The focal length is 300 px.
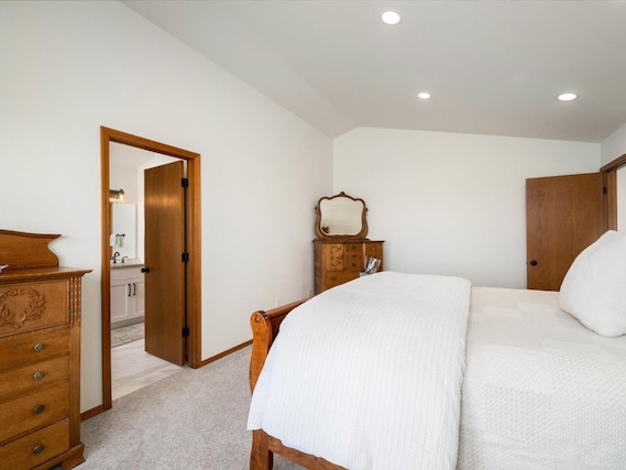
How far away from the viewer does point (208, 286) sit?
113 inches

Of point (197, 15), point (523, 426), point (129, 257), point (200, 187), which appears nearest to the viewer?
point (523, 426)

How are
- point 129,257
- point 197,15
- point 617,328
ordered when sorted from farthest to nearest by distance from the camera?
point 129,257 > point 197,15 > point 617,328

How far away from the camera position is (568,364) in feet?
3.33

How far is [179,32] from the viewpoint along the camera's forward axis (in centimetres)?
251

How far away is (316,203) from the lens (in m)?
4.53

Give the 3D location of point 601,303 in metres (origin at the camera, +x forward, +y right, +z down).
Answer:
(1.28, 1.28, 0.30)

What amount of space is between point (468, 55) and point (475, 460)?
2.57 m

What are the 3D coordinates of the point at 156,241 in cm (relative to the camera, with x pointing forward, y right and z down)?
(306, -155, 6)

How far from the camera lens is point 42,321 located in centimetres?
150

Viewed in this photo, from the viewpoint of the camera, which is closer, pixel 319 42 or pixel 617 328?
pixel 617 328

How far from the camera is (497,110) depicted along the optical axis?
10.3 ft

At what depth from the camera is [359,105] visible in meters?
3.67

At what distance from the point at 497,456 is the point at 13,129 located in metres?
2.77

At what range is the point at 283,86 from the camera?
3.32m

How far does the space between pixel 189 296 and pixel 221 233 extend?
65cm

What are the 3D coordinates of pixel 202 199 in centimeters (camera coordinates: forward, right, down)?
(282, -101, -33)

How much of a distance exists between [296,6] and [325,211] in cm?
276

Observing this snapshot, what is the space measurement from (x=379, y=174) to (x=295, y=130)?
146cm

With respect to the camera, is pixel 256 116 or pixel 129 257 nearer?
pixel 256 116

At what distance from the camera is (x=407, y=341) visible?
45.1 inches

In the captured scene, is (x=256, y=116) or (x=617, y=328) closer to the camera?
(x=617, y=328)

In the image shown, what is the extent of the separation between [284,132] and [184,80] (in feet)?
4.64
